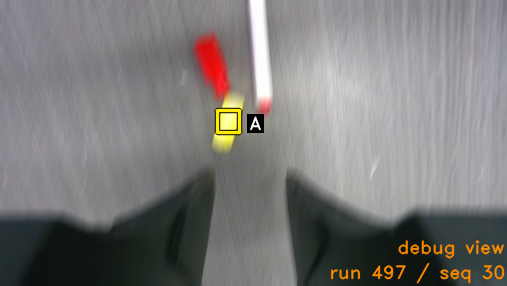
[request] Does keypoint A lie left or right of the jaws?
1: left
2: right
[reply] 1
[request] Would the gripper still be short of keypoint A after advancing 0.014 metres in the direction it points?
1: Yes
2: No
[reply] 1
